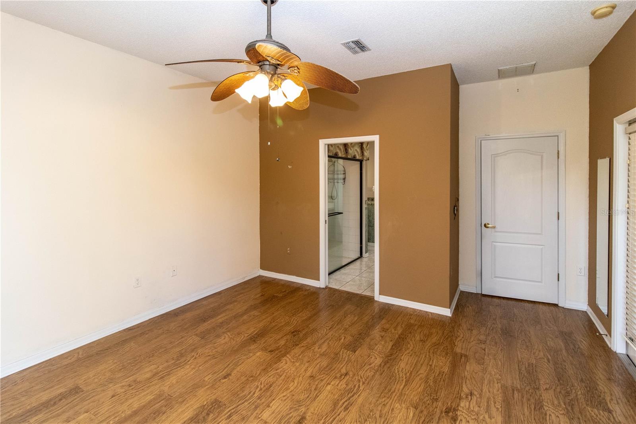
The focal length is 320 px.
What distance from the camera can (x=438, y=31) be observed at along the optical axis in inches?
104

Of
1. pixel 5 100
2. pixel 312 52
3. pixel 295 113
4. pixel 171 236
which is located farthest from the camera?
pixel 295 113

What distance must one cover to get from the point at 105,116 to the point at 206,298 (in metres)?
2.32

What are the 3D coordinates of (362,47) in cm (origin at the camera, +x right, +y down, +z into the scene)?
(41, -153, 296)

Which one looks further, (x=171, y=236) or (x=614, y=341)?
(x=171, y=236)

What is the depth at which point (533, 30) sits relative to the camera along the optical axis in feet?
8.59

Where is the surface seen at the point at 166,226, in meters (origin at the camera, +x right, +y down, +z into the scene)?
(-1.71, 0.17, 3.61)

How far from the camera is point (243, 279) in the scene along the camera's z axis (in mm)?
4699

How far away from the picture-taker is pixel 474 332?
122 inches

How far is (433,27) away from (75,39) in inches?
120

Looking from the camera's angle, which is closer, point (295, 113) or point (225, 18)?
point (225, 18)

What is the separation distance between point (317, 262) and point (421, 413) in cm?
262

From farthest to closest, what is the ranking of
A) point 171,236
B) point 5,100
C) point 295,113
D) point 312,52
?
1. point 295,113
2. point 171,236
3. point 312,52
4. point 5,100

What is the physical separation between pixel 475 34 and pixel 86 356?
4.26 metres

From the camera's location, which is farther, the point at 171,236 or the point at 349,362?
the point at 171,236

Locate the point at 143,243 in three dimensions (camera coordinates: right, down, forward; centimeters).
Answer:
(-185, 33, 338)

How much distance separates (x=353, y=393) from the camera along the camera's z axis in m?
2.23

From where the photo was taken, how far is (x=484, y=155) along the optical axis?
403 cm

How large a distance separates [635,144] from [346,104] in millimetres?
2748

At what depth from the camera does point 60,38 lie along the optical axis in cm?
269

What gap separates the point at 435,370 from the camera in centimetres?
248

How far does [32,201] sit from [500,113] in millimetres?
4857

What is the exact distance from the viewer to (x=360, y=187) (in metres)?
6.02
